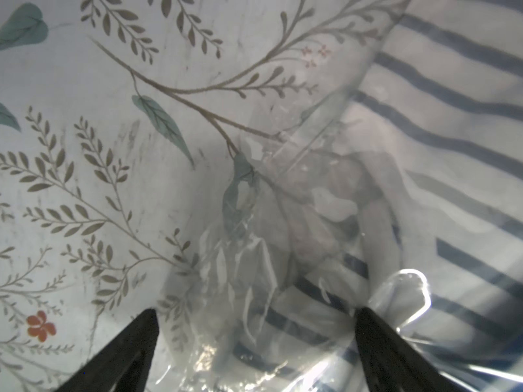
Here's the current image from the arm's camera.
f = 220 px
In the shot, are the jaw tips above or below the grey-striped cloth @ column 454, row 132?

below

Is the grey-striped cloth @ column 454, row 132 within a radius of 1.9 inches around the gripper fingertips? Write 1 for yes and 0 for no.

0

